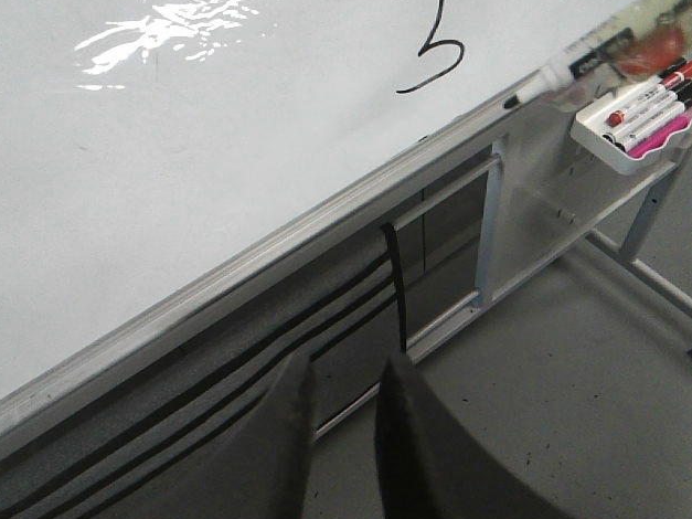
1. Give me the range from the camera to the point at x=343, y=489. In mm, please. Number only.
1055
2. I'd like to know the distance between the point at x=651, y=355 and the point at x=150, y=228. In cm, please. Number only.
111.7
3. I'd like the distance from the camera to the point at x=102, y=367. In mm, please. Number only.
339
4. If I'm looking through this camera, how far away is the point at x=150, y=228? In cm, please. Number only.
33.3
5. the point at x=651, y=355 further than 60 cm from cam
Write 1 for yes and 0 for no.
1
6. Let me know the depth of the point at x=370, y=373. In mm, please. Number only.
676
